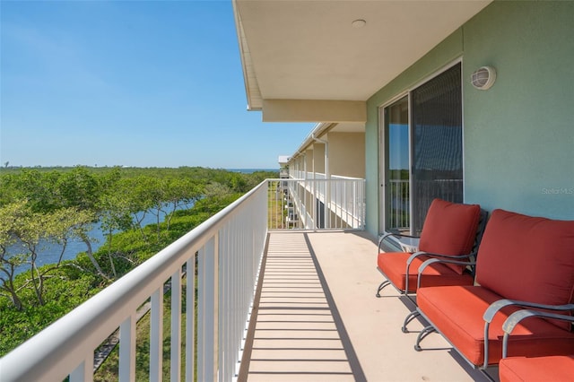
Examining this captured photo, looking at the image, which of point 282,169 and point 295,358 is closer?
point 295,358

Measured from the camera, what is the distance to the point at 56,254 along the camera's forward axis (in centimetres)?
1278

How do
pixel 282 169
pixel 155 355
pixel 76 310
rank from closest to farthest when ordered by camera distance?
pixel 76 310 → pixel 155 355 → pixel 282 169

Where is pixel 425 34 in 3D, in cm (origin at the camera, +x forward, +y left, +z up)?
(328, -146, 165)

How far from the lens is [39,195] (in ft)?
40.4

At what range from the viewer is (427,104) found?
3.98m

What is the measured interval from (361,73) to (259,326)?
3.69 metres

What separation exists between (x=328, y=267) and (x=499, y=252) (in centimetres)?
221

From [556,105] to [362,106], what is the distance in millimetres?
4180

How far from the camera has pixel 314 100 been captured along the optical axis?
609 cm

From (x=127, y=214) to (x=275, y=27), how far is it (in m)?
14.8

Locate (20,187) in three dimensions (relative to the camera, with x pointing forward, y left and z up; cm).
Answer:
(1227, 1053, 12)

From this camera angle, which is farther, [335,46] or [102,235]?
[102,235]

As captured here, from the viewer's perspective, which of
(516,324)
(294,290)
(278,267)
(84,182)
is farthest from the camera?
(84,182)

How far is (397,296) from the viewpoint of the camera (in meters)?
3.14

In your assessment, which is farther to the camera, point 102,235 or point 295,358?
point 102,235

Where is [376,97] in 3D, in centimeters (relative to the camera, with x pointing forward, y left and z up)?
(560, -161, 169)

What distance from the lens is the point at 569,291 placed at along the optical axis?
67.6 inches

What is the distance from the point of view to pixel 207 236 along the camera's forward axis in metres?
1.34

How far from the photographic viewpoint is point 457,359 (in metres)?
2.09

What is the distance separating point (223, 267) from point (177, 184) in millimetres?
17703

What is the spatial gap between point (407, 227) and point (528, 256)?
2814mm

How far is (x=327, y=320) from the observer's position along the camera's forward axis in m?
2.63
